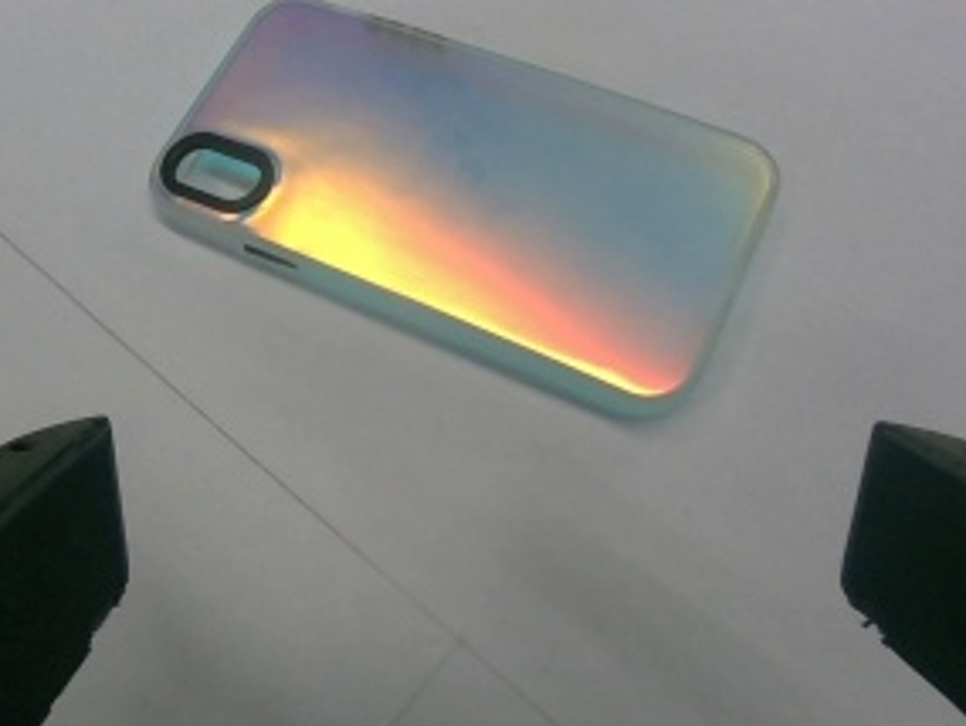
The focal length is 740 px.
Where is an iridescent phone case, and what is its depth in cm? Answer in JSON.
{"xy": [516, 212], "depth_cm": 18.1}
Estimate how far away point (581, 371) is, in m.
0.167
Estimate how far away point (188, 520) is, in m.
0.169
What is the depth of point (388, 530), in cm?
16.2
